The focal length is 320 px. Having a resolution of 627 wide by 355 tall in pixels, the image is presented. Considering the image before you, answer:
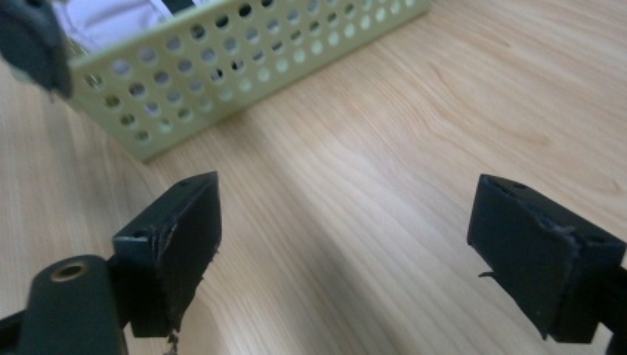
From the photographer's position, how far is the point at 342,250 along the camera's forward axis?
0.171 metres

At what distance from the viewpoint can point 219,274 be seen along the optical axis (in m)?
0.172

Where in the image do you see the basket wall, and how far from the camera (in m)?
[244, 67], 0.209 m

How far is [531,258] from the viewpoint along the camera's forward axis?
0.234ft

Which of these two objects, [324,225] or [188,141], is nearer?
[324,225]

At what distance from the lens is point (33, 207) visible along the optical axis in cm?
21.0

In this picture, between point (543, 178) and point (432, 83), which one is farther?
point (432, 83)

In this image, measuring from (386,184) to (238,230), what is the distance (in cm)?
9.0

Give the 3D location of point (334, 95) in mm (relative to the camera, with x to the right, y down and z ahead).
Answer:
(16, -60, 235)

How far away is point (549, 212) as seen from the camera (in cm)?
7.0

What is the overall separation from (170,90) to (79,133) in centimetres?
10.7

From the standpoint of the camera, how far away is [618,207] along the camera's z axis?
0.549ft

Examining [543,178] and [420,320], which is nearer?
[420,320]

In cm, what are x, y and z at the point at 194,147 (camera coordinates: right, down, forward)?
(-8.2, -2.1, 22.3)

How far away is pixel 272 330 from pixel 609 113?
0.239 metres

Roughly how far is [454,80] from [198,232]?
21.6 centimetres

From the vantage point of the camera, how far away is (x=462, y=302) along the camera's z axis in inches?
5.95

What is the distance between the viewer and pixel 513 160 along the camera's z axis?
0.621ft
